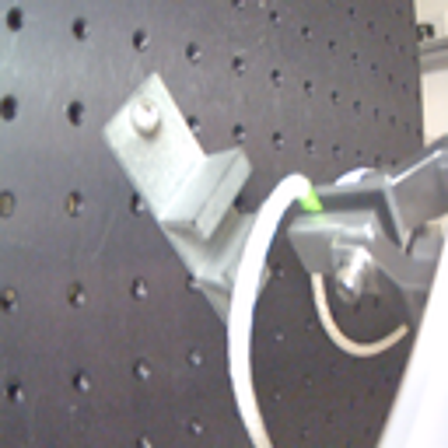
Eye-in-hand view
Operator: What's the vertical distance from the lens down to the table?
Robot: It's 128 mm up.
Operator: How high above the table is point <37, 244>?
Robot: It's 0 mm up.
